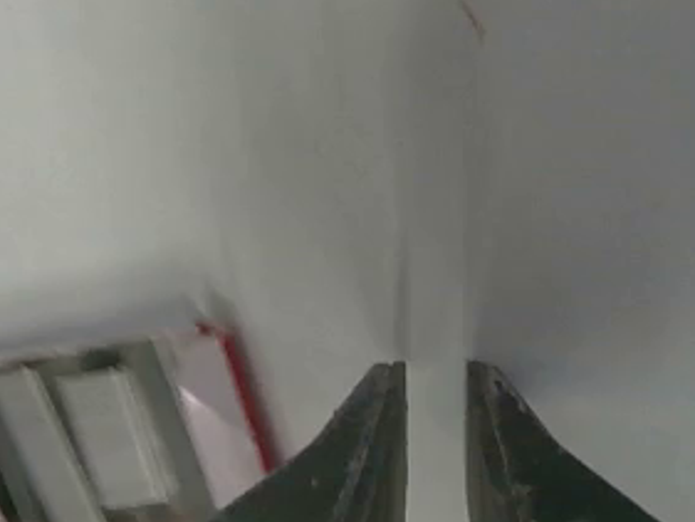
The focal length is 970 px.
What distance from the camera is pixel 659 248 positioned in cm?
12.7

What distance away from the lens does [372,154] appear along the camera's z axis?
143 millimetres

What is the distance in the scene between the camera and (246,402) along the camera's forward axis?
16.7 cm

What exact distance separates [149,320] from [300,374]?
0.100 feet

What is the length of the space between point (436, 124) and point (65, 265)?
78mm

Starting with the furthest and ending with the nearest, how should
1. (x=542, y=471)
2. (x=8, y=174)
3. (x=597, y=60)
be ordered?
(x=8, y=174), (x=597, y=60), (x=542, y=471)

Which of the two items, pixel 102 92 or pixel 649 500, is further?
pixel 102 92

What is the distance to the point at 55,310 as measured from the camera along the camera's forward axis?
7.24 inches

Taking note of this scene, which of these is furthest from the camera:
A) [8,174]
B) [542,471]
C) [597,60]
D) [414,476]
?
[8,174]

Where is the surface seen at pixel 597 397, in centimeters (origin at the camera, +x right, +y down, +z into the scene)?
(3.7, 2.0, 13.8)

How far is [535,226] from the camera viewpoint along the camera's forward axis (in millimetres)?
135

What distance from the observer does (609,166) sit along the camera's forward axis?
5.01 inches

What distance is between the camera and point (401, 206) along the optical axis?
14.4cm

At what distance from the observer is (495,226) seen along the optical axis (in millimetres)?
138

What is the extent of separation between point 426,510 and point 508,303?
0.041 metres

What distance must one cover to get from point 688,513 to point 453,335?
1.71 inches

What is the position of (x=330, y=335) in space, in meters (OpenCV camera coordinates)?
(-0.002, 0.012, 0.157)

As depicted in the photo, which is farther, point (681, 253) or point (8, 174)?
point (8, 174)

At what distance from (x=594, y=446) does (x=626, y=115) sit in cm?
5.0

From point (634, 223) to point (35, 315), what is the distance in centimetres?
11.4

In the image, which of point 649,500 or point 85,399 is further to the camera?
point 85,399

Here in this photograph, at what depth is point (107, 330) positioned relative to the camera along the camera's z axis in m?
0.180

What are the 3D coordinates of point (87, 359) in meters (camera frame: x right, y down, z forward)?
(-0.047, 0.018, 0.181)
